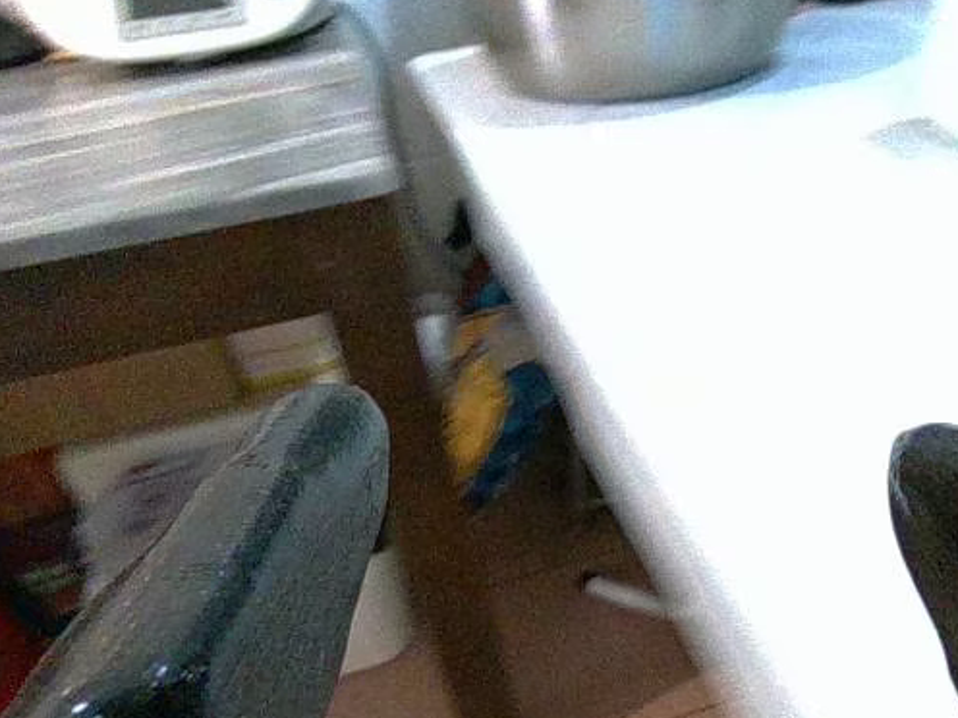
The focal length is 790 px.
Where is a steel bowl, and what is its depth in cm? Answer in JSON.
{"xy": [591, 14], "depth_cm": 44.7}
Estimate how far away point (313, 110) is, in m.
0.537
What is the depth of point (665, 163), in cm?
40.3
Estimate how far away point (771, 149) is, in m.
0.403
